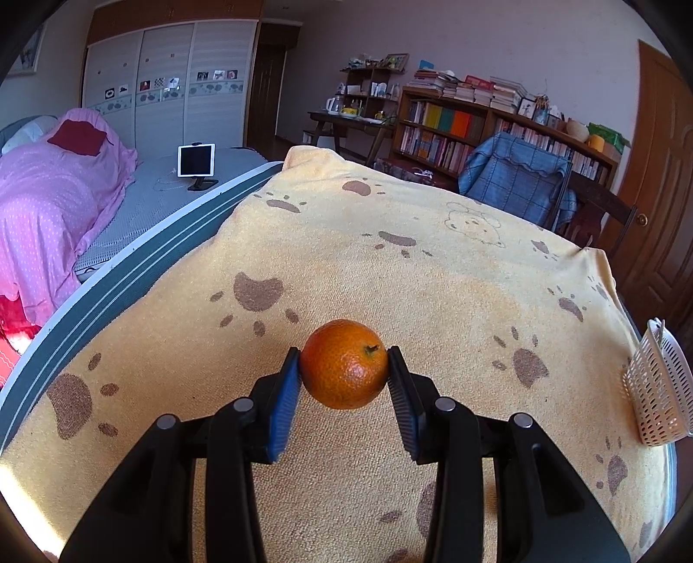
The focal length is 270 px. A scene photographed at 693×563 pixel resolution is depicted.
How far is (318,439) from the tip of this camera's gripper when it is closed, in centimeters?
5.0

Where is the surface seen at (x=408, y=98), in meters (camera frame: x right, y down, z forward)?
(0.509, -1.494, 1.696)

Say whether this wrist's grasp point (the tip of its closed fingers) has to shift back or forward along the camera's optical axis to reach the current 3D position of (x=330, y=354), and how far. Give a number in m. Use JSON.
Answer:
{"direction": "back", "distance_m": 0.028}

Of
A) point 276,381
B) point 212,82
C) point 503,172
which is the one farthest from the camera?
point 212,82

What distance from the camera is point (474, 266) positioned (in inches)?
10.66

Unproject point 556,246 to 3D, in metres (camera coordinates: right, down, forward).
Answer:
(0.402, -0.074, 0.383)

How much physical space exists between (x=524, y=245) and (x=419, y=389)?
387 millimetres

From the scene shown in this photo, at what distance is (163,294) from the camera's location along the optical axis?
16.6 cm

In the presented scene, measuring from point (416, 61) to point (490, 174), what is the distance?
150.8cm

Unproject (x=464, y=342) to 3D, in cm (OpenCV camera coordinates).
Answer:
(9.4, 4.5, 19.2)

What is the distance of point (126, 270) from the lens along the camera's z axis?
0.656ft

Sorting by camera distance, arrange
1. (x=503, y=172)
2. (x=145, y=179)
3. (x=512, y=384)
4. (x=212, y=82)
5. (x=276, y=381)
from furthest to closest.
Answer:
(x=212, y=82) → (x=145, y=179) → (x=503, y=172) → (x=512, y=384) → (x=276, y=381)

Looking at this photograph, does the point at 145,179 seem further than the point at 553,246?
Yes

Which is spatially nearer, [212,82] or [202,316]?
[202,316]

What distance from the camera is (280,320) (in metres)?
0.18

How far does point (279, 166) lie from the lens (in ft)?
1.58

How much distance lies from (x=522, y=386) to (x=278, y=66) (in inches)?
242.57

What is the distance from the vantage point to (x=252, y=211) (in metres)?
0.27

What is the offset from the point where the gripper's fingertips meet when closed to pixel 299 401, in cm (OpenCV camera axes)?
(-2.5, 3.2, 1.1)

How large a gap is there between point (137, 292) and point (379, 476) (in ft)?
0.76

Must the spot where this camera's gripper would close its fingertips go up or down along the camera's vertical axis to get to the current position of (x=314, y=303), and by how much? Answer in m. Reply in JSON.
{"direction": "up", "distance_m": 0.021}

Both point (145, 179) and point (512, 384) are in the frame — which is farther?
point (145, 179)

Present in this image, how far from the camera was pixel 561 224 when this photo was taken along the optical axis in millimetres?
927

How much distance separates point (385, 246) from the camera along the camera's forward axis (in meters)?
0.26

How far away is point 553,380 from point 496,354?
0.07 meters

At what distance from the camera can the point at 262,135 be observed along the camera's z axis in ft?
13.70

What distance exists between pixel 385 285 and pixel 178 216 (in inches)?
10.88
